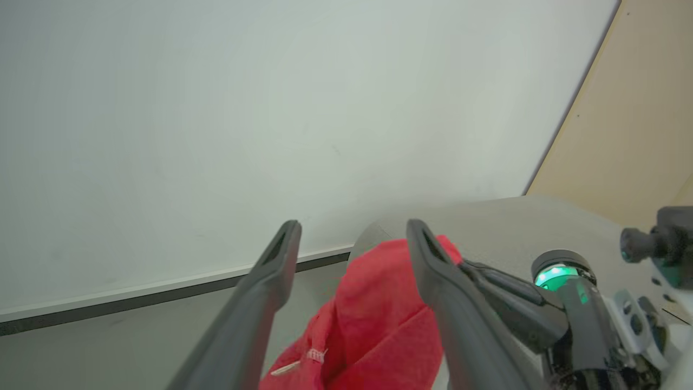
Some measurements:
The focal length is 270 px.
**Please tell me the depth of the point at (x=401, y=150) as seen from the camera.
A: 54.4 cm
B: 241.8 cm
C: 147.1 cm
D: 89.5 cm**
D: 89.5 cm

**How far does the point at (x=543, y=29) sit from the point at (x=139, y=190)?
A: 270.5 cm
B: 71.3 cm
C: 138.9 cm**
C: 138.9 cm

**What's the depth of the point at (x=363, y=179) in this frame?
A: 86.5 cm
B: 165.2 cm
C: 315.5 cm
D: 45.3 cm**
A: 86.5 cm

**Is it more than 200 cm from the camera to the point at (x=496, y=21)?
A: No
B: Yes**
A: No

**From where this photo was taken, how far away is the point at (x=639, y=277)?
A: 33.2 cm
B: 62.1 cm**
B: 62.1 cm

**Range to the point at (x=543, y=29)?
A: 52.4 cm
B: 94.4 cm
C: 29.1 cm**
B: 94.4 cm

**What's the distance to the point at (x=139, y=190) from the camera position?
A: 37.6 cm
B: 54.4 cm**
B: 54.4 cm

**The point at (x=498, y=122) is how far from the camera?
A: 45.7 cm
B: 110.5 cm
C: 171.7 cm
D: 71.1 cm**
B: 110.5 cm

